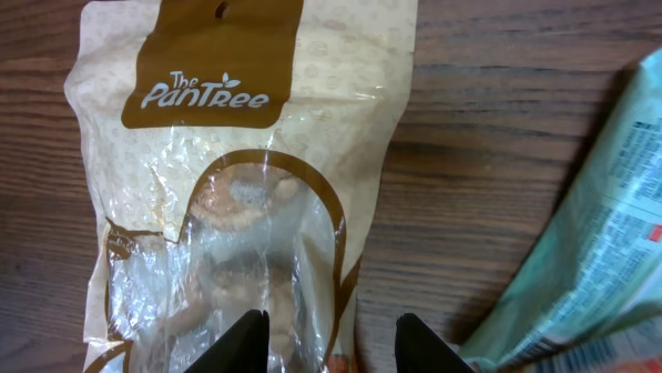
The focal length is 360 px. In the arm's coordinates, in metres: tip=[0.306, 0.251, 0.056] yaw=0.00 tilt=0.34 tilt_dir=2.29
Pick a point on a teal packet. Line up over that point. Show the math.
Teal packet: pixel (606, 273)
Going straight down, the gripper lands at: (369, 253)
Offset right in the picture ≈ 0.078 m
Offset up in the picture ≈ 0.008 m, ignoring height (the point only appears below the landing spot because of the viewpoint)
Picture right, in the arm's axes = (cos(yaw), sin(yaw)) = (cos(0.00), sin(0.00)) = (1.000, 0.000)
Picture up, in the arm's axes = (-sin(yaw), cos(yaw)) = (0.000, 1.000)
Move = offset right · picture right + offset up · picture up = 0.078 · (1.000, 0.000) + 0.008 · (0.000, 1.000) = (0.078, 0.008) m
Target = tip + move = (0.306, 0.251) + (0.078, 0.008) = (0.384, 0.259) m
Distance to move = √(0.078² + 0.008²) = 0.078 m
Lined up already (within 0.02 m)? 0.078 ≥ 0.02, so no
